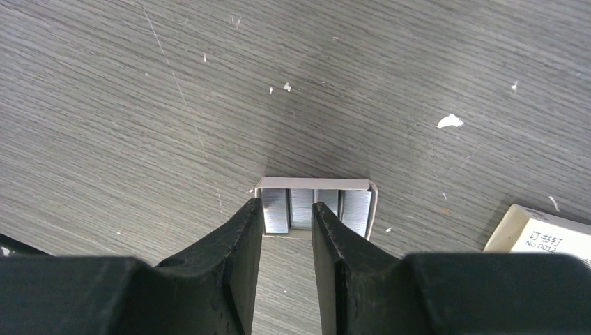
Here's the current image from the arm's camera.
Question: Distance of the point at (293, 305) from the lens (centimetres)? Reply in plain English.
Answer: The depth of the point at (293, 305) is 19.5 cm.

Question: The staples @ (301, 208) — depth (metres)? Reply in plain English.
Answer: The distance between the lens and the staples @ (301, 208) is 0.159 m.

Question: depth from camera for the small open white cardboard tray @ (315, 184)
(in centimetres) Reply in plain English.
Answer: Relative to the camera, the small open white cardboard tray @ (315, 184) sits at a depth of 15.3 cm.

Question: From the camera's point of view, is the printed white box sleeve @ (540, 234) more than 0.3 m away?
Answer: no

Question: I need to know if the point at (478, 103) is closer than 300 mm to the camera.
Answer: yes

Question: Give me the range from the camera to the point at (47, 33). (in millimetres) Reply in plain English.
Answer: The point at (47, 33) sits 150 mm from the camera.

